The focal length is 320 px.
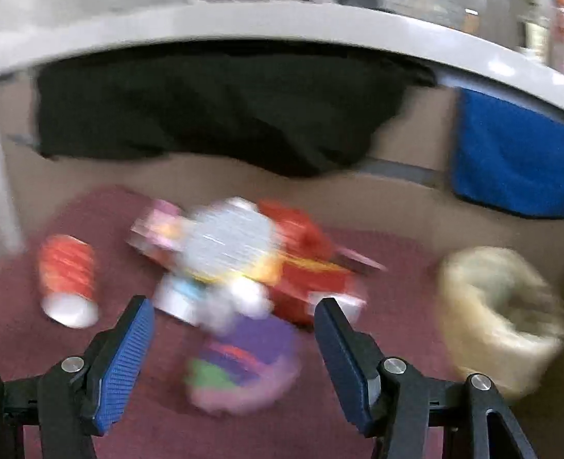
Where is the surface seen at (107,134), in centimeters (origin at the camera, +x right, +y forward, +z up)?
(-28.5, 45.0, 15.8)

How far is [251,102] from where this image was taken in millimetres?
393

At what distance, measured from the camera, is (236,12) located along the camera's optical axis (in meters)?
0.350

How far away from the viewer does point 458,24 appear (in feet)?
2.258

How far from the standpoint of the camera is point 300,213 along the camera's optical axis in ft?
1.321

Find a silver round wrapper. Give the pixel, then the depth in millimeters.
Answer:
[232,239], 331 millimeters

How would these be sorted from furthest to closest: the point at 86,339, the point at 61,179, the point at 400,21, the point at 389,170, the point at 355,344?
1. the point at 61,179
2. the point at 389,170
3. the point at 400,21
4. the point at 86,339
5. the point at 355,344

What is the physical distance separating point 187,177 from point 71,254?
254 mm

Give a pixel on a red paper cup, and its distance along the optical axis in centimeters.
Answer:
[68, 278], 27.1 centimeters

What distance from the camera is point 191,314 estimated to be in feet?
1.003

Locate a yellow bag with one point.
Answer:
(498, 318)

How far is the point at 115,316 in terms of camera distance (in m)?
0.298

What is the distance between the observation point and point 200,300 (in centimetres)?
30.8

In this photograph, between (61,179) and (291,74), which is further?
(61,179)

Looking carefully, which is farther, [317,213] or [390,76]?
[317,213]

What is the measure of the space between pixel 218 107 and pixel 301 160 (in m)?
0.136

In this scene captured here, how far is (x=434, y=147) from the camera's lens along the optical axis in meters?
0.430

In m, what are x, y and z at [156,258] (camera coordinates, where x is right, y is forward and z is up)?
(-0.159, 0.383, -0.038)

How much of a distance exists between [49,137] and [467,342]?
2.392 feet

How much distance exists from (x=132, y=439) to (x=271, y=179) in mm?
402
